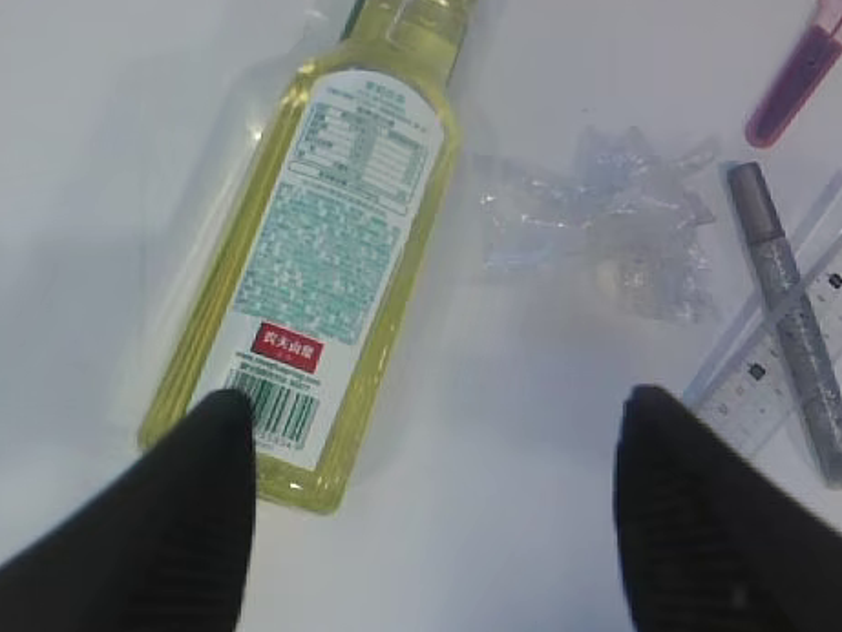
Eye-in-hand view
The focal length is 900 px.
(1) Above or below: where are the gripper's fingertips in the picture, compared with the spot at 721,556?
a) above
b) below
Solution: a) above
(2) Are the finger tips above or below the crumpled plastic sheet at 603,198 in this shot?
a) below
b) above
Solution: a) below
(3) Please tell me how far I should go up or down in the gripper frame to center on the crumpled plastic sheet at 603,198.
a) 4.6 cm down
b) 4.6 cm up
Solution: a) 4.6 cm down
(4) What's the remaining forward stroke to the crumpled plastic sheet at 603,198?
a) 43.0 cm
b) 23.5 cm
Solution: b) 23.5 cm
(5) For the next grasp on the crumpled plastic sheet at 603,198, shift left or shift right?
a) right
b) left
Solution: a) right
